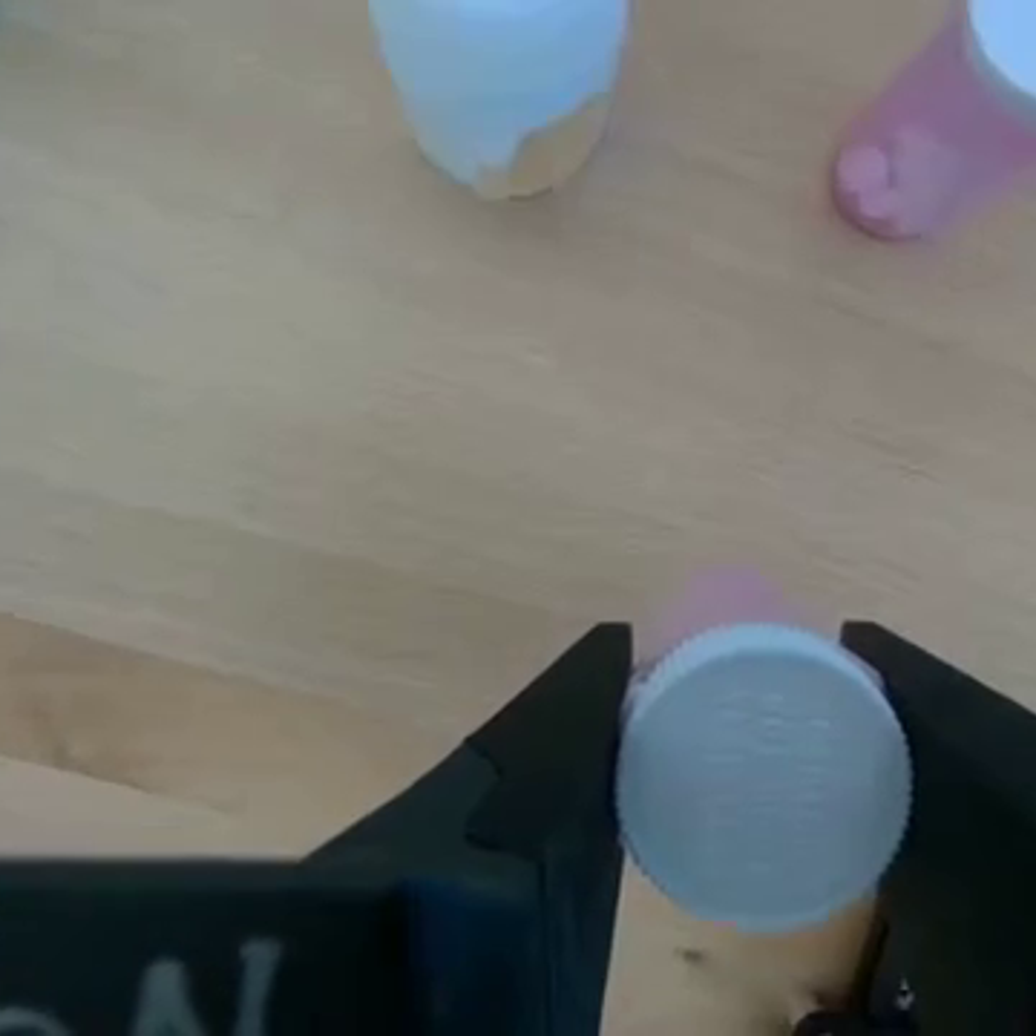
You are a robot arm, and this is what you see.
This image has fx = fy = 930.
**Of the white bottle and the pale cap, which one is farther from the camera?**
white bottle

